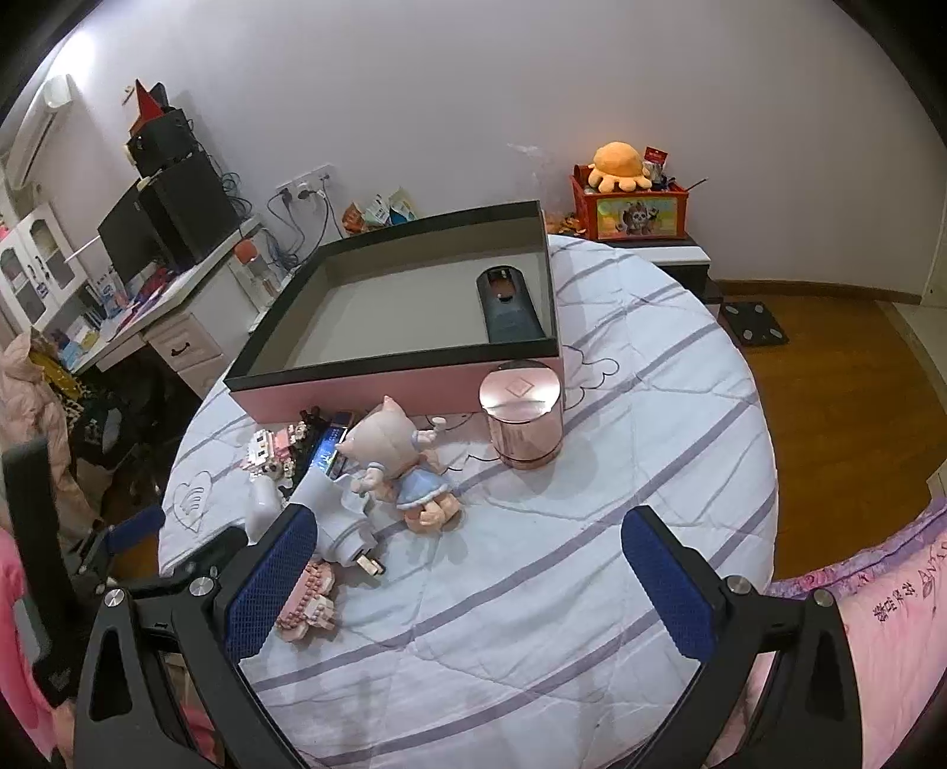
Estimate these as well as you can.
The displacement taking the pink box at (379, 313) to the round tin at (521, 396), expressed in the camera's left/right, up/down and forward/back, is 12.1 cm right, 9.2 cm down and 17.2 cm back.
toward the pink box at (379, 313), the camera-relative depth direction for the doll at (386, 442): farther
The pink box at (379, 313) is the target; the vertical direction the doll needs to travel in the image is up.
